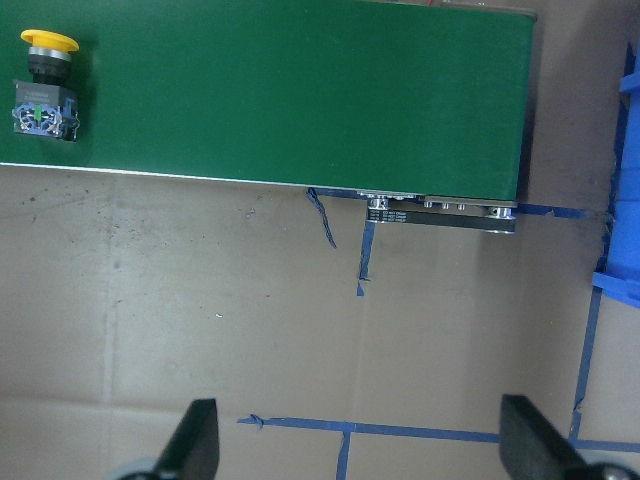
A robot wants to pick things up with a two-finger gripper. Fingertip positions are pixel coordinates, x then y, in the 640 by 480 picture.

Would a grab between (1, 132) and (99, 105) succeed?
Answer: Yes

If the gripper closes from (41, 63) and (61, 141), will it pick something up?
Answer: No

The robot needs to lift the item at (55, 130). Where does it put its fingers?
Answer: [[14, 86], [86, 89]]

